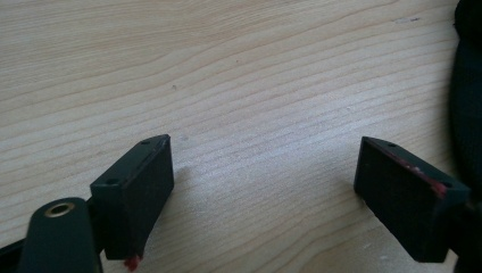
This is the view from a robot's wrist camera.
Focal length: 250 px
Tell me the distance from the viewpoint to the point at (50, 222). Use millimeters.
63 mm

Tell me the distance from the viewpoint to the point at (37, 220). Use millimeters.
63 mm

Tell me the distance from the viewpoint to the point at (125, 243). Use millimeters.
86 mm

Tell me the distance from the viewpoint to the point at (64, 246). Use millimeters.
56 mm

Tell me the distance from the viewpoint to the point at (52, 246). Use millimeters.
56 mm

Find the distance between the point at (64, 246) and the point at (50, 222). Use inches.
0.4 in

